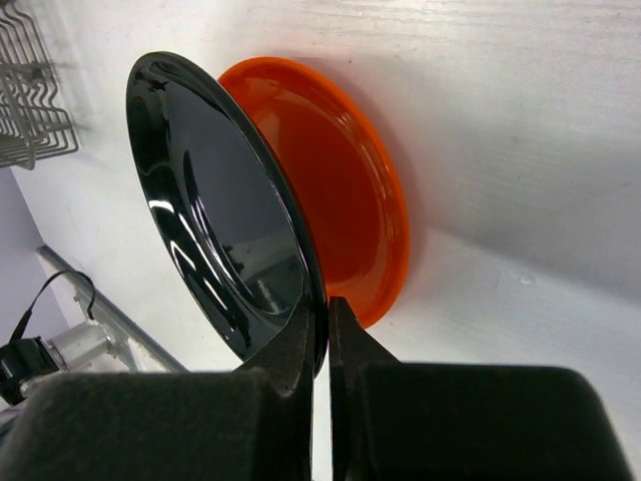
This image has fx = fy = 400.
(1) What's the distance to the orange plate @ x=341, y=200 from the camera position?
Options: 19.0 centimeters | 31.1 centimeters
Solution: 19.0 centimeters
(2) The point at x=438, y=331 and the point at x=616, y=38: which is further from the camera?
Options: the point at x=616, y=38 | the point at x=438, y=331
Solution: the point at x=438, y=331
(3) Please tell me the depth of the point at x=83, y=298 as seen from the camera.
Options: 40.4 centimeters | 68.1 centimeters
Solution: 68.1 centimeters
(4) What depth would a depth sensor at the camera report for the black plate @ x=211, y=210?
Options: 21.1 centimeters | 34.4 centimeters
Solution: 21.1 centimeters
(5) please estimate depth for the point at x=354, y=157
Options: 17.4 centimeters | 64.2 centimeters | 41.5 centimeters | 26.9 centimeters
Solution: 17.4 centimeters
(6) From where this photo was taken, how far away is the point at x=538, y=143?
Options: 5.0 centimeters | 8.1 centimeters | 3.1 centimeters | 13.1 centimeters
Solution: 13.1 centimeters
